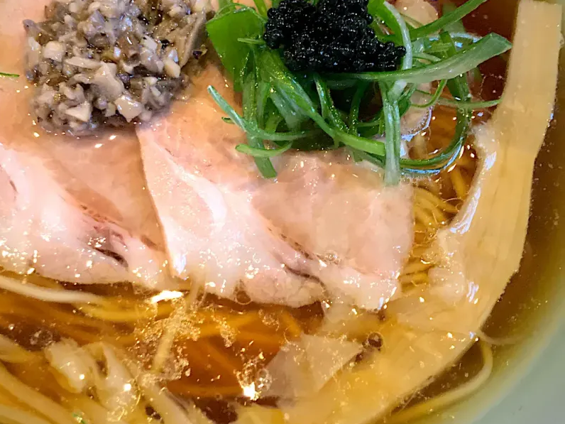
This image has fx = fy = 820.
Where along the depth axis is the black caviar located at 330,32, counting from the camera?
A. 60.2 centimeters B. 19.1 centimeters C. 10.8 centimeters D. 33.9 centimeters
B
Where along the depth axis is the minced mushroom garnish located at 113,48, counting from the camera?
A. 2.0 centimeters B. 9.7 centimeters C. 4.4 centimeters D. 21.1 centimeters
D
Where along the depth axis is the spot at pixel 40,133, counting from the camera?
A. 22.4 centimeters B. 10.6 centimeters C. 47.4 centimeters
A
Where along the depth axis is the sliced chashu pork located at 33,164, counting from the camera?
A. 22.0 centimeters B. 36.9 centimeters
A
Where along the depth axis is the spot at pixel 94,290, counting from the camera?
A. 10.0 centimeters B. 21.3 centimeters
B
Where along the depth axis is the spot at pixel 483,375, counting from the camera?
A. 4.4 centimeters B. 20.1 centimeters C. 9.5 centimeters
B
